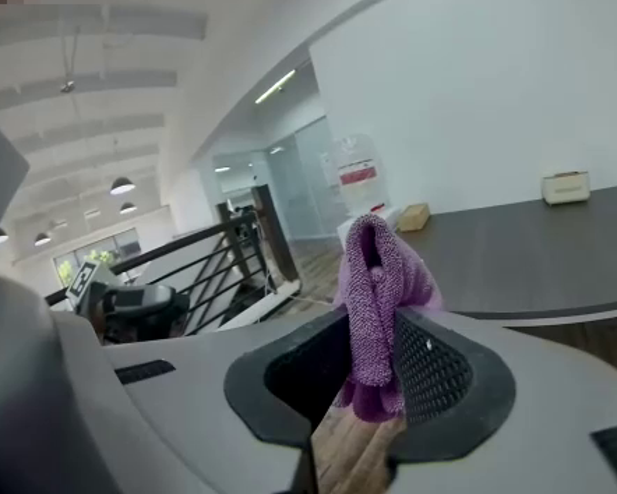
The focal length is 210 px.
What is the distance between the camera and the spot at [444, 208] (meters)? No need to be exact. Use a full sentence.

In camera coordinates, the spot at [444, 208] has a depth of 0.99 meters.

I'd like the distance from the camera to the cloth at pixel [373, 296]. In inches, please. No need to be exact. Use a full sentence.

The cloth at pixel [373, 296] lies at roughly 4 inches from the camera.

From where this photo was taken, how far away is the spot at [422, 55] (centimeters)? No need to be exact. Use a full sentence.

The spot at [422, 55] is at a depth of 69 centimeters.

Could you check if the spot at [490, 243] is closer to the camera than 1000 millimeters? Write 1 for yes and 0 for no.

1

